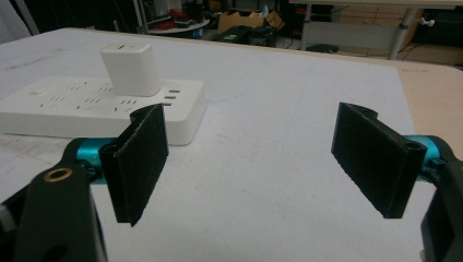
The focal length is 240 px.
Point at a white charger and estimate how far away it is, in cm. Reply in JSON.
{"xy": [128, 57], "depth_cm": 22.7}
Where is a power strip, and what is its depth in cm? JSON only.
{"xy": [71, 107], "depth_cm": 24.1}
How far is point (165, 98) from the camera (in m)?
0.249
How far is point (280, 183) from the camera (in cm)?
19.2
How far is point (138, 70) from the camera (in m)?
0.235
